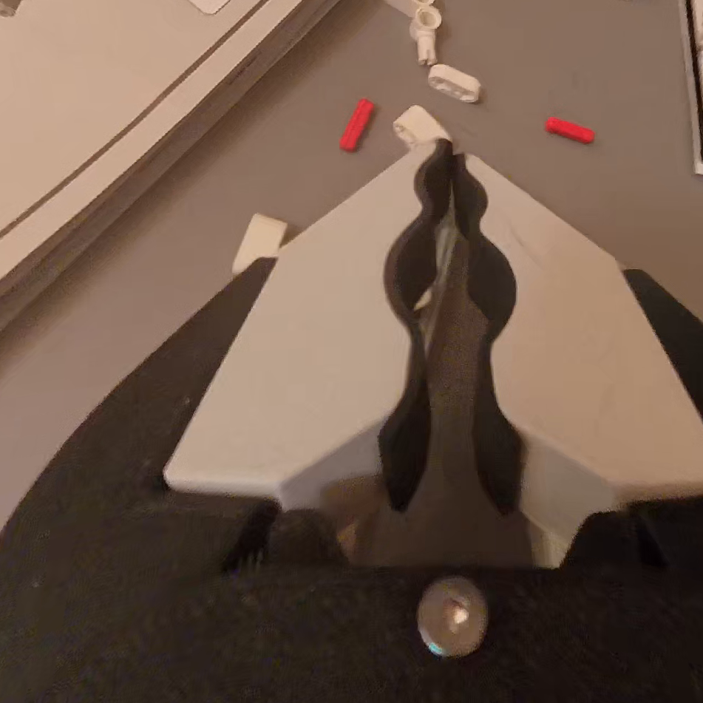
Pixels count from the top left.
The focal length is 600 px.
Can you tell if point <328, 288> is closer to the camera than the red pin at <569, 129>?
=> Yes.
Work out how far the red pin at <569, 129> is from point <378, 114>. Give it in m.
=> 0.058 m.
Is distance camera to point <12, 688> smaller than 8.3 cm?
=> Yes.
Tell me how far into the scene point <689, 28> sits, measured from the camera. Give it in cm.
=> 17.4 cm.
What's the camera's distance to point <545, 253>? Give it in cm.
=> 9.3 cm.
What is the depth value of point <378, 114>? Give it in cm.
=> 15.6 cm.
